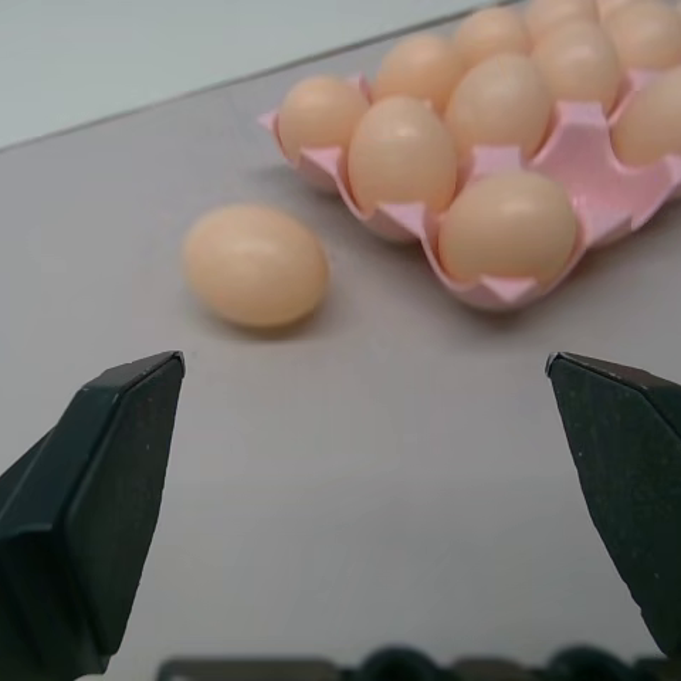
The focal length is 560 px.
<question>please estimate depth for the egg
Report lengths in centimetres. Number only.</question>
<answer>16.9</answer>
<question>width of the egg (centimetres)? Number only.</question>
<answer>4.6</answer>
